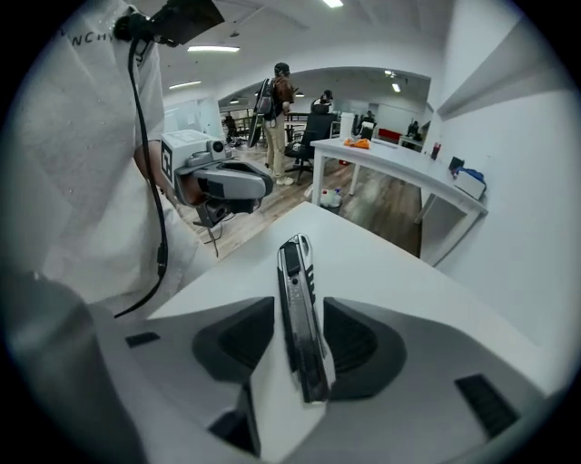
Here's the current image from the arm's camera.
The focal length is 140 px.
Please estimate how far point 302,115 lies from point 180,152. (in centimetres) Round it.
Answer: 546 cm
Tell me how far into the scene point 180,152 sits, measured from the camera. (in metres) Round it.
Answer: 0.13 m
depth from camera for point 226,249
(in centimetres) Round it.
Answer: 109 cm
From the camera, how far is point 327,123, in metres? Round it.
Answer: 1.57 m
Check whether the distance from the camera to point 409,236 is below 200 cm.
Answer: yes
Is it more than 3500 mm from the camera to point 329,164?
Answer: no
